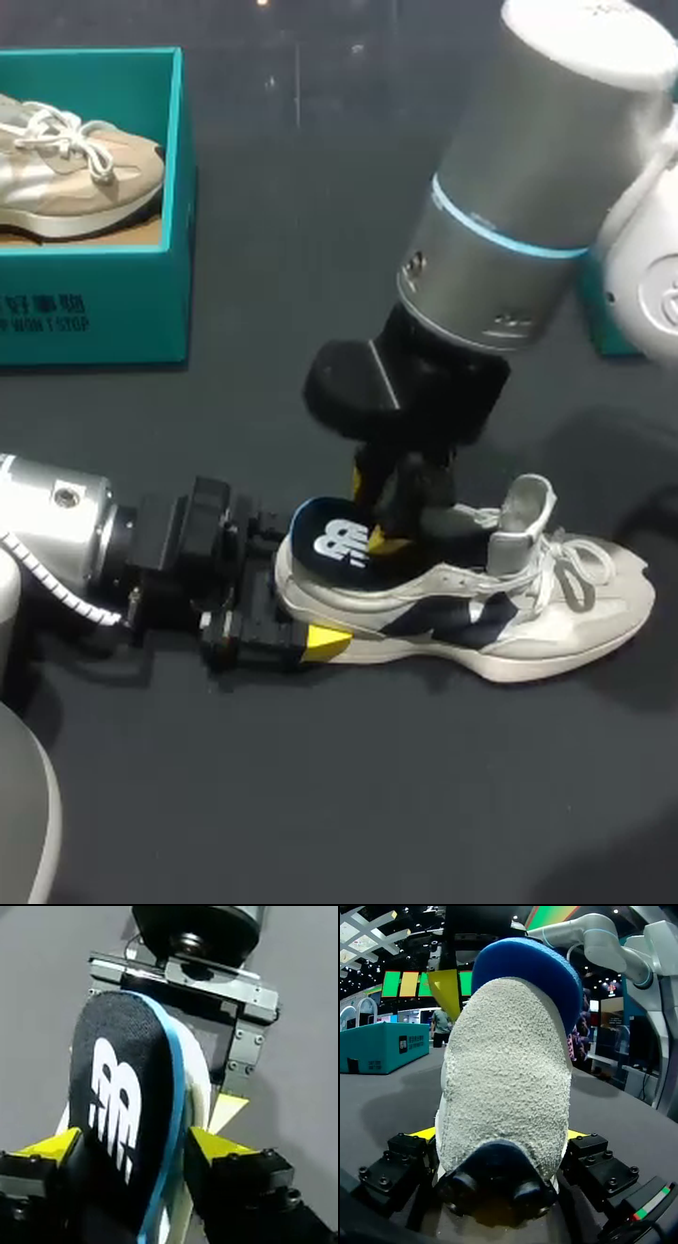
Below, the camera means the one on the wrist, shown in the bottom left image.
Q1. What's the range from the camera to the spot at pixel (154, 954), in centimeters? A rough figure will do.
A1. Roughly 18 cm from the viewpoint.

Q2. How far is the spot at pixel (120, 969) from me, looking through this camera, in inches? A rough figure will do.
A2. Roughly 7 in.

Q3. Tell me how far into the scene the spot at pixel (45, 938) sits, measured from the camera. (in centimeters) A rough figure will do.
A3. That's 26 cm.

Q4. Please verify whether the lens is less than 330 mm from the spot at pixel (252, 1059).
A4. yes

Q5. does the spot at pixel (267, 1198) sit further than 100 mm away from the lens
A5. no

